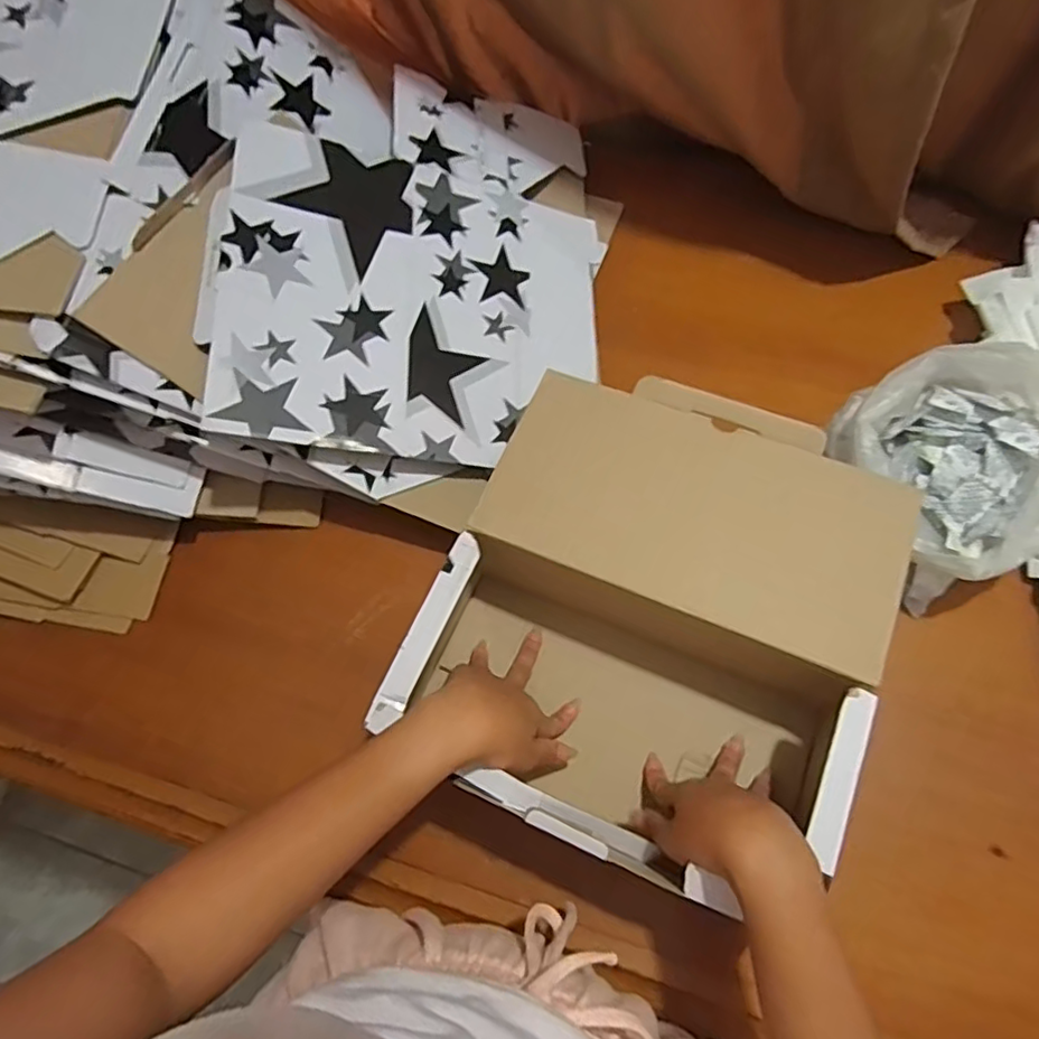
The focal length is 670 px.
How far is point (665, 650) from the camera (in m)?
0.43
